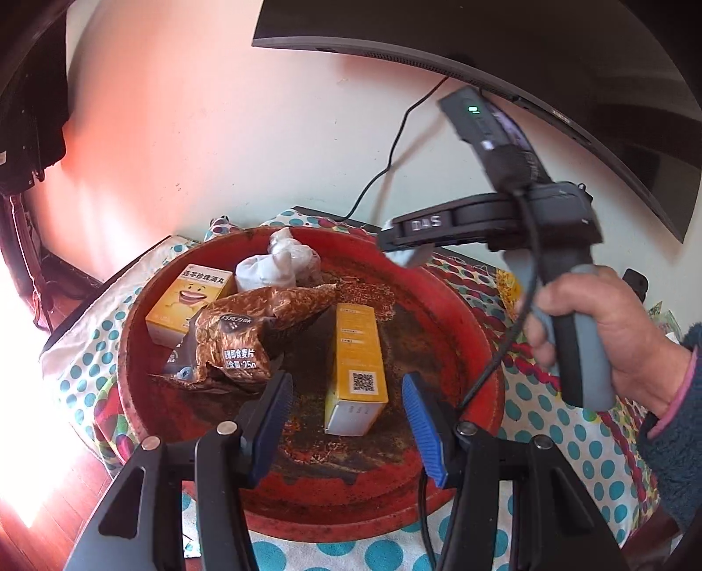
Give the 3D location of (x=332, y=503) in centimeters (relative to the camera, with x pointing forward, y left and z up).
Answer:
(13.4, 0.9, -12.5)

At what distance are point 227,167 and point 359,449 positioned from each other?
576mm

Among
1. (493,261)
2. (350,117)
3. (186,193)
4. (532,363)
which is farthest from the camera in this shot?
(186,193)

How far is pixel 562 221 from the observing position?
9.4cm

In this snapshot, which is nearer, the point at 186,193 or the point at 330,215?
the point at 330,215

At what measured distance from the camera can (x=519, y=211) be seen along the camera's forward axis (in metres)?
0.112

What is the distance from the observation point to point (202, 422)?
15.7 centimetres

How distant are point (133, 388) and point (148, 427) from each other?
32 millimetres

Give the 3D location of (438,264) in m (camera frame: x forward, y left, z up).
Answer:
(0.428, -0.153, 0.064)

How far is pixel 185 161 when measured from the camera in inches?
19.40

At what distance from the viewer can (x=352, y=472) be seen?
15.5 centimetres

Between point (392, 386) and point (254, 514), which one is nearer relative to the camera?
point (254, 514)

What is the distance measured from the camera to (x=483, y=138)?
0.391 feet

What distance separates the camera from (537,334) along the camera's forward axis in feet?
0.450

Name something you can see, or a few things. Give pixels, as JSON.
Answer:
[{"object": "polka-dot tablecloth", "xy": [584, 444]}]

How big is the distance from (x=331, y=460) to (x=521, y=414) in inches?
7.70

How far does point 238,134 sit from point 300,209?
21.8cm

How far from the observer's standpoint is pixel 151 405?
0.142m
